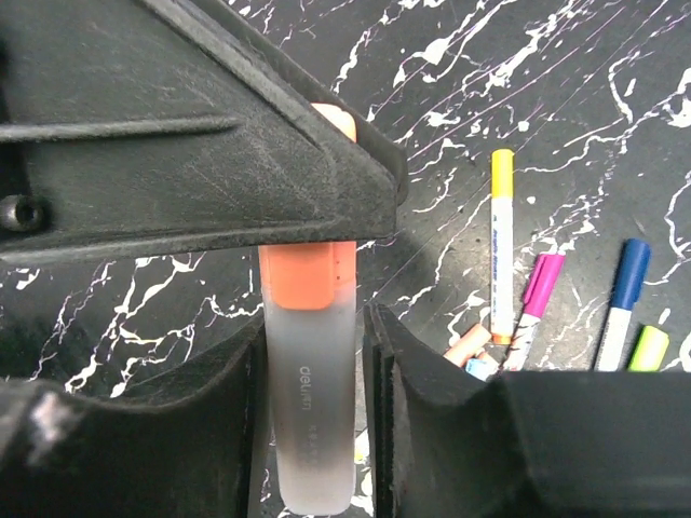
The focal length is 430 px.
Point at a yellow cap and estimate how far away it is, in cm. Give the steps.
Position in the image: (502, 157)
Edges: (502, 149), (502, 196)
Apparent span = 196 − 149 = 47 px
Physical span ≈ 3.1 cm
Depth = focal length × physical span / apparent span = 430 × 3.1 / 47 = 28.4 cm
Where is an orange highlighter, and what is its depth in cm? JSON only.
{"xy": [308, 280], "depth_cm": 10.0}
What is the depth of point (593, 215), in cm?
26.0
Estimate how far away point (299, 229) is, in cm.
8.5
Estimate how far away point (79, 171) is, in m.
0.08
